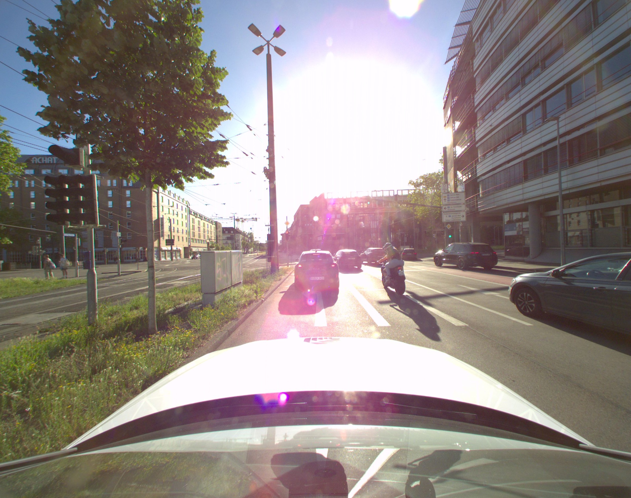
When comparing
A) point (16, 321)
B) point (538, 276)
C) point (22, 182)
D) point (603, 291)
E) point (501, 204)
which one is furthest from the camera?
point (22, 182)

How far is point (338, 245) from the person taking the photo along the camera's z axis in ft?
256

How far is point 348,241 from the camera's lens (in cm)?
7900

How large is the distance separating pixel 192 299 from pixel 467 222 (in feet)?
100

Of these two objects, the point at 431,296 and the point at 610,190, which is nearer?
the point at 431,296

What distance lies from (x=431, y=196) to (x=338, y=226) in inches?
1486

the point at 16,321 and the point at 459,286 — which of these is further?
the point at 459,286

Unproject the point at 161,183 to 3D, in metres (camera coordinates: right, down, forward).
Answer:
(-2.85, -1.13, 4.24)

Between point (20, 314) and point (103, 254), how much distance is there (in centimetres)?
6583

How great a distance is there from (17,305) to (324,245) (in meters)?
70.8

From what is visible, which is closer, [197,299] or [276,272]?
[197,299]

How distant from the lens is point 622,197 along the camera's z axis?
12.2 metres

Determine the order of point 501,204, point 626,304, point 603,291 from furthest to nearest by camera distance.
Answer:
point 501,204 → point 603,291 → point 626,304

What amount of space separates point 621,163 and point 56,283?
102 ft

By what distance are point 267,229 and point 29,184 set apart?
85.7 meters

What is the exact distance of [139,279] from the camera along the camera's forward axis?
1645 cm

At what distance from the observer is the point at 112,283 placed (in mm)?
14397

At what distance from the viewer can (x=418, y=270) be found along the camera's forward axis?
15.2 m

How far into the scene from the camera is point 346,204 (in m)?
79.0

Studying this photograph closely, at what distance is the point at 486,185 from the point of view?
21201 millimetres

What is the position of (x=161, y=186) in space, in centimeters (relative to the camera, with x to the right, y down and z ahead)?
(-286, -108, 426)

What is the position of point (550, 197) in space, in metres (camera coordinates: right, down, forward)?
(14.81, -3.19, 15.17)

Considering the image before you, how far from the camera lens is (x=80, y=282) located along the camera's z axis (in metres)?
14.7
